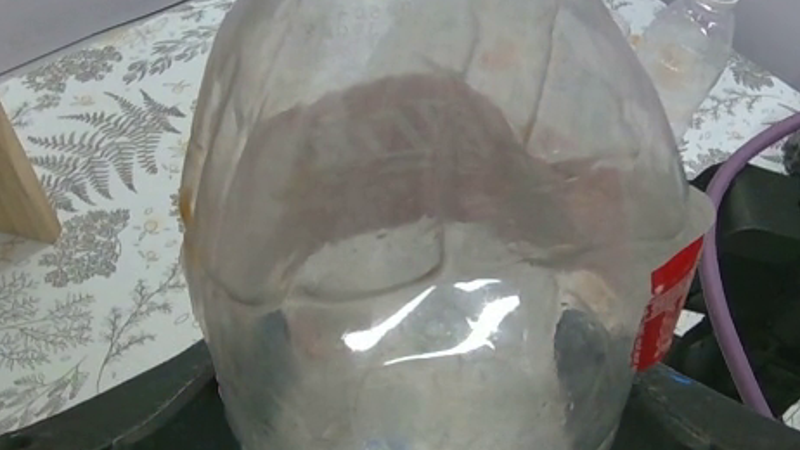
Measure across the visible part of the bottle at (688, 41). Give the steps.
True size ≈ 6.1 cm
Edge pixels: (653, 20), (726, 64)
Size in pixels = √((726 - 653)² + (64 - 20)²) = 85 px
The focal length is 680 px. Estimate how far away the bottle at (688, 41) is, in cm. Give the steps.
Depth = focal length · true size / size in pixels = 680 · 6.1 / 85 = 48.8 cm
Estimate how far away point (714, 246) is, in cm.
27.5
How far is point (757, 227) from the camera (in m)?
0.27
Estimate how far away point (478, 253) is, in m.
0.08
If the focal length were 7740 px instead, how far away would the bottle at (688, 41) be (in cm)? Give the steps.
Depth = focal length · true size / size in pixels = 7740 · 6.1 / 85 = 555.5 cm
